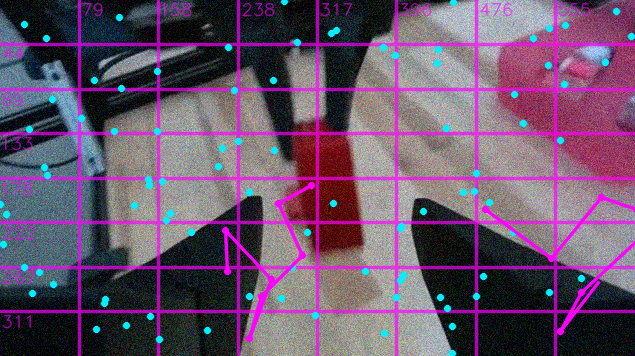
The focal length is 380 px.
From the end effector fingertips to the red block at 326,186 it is 4 cm.
